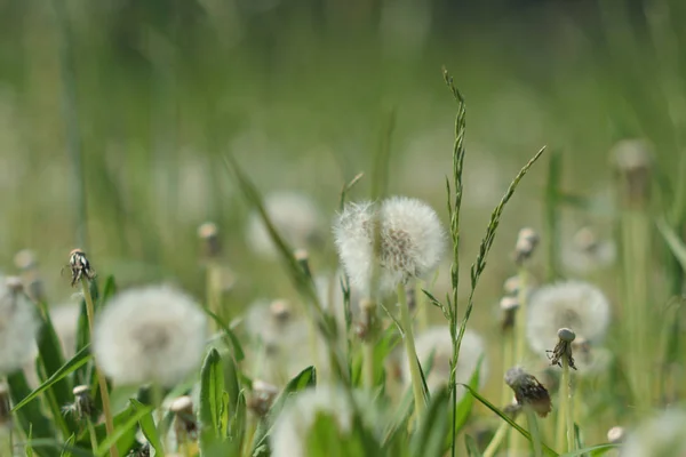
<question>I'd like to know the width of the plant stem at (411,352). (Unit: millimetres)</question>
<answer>4 millimetres</answer>
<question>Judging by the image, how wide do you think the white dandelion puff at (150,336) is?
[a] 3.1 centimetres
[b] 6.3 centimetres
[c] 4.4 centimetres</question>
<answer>c</answer>
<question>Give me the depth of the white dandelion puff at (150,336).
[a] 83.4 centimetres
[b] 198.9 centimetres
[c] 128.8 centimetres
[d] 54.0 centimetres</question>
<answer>d</answer>
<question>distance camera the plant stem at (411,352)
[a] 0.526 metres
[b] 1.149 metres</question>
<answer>a</answer>
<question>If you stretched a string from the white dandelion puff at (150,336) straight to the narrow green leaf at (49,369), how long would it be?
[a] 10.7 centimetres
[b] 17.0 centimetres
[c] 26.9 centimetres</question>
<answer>a</answer>
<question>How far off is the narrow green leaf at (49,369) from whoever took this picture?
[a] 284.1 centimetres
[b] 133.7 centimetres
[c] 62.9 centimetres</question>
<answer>c</answer>
